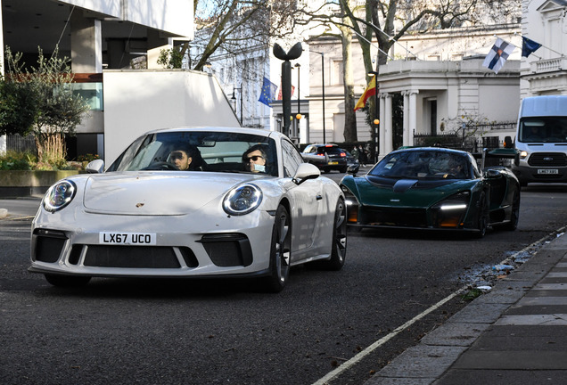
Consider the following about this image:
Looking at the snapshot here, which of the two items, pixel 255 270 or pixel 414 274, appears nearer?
pixel 255 270

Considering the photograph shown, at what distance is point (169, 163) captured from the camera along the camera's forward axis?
8867 millimetres

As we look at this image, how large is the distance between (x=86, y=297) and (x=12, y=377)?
9.49 ft

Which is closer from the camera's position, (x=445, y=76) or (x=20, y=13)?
(x=20, y=13)

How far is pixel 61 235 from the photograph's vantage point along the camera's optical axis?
25.2 feet

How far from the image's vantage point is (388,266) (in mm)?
10812

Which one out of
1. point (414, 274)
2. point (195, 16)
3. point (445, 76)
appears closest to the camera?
point (414, 274)

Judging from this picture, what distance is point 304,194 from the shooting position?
9086mm

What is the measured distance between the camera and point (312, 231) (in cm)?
941

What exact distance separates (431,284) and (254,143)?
6.64 ft

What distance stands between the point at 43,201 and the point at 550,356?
4.23 meters

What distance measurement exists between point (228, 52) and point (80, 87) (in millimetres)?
13497

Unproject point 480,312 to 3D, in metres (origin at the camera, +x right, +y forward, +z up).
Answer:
(1.36, 7.20, -0.83)

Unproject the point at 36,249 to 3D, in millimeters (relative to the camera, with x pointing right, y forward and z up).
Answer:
(-1866, 7859, -429)

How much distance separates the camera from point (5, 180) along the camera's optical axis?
26.0 meters

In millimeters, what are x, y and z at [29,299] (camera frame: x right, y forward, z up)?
(-1852, 7582, -784)

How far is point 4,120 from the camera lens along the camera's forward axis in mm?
27672

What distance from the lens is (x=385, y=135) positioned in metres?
72.4

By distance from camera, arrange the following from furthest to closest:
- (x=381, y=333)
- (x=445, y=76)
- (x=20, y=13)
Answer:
1. (x=445, y=76)
2. (x=20, y=13)
3. (x=381, y=333)

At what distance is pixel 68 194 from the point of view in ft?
26.0

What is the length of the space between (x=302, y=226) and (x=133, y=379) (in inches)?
166

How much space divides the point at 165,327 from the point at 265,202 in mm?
1732
